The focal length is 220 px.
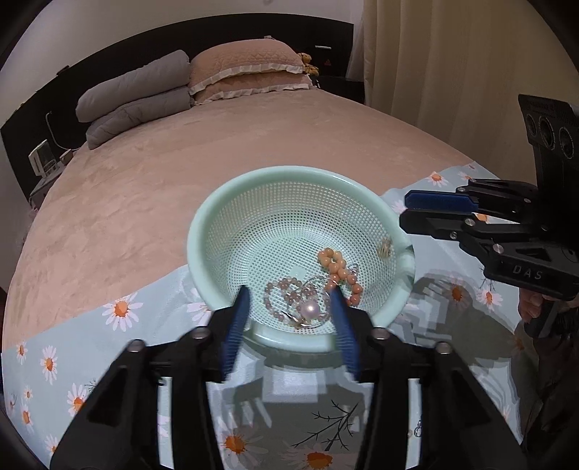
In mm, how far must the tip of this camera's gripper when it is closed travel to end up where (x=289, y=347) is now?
35

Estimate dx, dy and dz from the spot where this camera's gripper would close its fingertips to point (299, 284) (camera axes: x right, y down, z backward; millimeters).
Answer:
(11, 18, -106)

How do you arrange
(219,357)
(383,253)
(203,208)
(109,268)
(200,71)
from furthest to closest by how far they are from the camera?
(200,71)
(109,268)
(383,253)
(203,208)
(219,357)

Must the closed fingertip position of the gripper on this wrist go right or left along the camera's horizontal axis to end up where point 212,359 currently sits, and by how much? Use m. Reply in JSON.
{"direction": "left", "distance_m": 0.026}

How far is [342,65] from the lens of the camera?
1.399 m

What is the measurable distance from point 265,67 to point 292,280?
1171 mm

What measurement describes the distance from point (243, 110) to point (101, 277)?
0.766m

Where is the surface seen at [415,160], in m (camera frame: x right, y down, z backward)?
(0.305, -0.182, -0.456)

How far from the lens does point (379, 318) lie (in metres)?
0.142

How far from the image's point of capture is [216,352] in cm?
7.0

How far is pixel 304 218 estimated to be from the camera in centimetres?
29.3

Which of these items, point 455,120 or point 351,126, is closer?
point 351,126

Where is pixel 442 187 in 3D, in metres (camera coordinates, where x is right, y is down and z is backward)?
(0.319, -0.101, -0.377)

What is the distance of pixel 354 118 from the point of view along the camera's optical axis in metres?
0.664

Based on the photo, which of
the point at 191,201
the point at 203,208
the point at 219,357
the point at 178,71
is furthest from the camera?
the point at 178,71

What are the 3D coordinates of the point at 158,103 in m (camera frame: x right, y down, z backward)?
(-0.626, -0.635, -0.797)

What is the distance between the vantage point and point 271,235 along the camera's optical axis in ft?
0.924

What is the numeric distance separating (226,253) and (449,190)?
17.13 inches

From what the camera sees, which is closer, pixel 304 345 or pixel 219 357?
pixel 219 357

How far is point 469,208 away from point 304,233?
20.2 cm

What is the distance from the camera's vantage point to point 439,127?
3.238ft

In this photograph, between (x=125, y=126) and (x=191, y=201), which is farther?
(x=125, y=126)

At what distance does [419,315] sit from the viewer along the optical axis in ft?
0.692

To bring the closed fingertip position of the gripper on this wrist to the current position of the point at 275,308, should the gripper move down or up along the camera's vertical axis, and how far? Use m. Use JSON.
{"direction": "down", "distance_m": 0.039}

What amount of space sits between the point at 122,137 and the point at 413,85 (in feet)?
5.320

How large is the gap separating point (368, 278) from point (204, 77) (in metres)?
1.185

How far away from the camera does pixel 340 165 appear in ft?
1.387
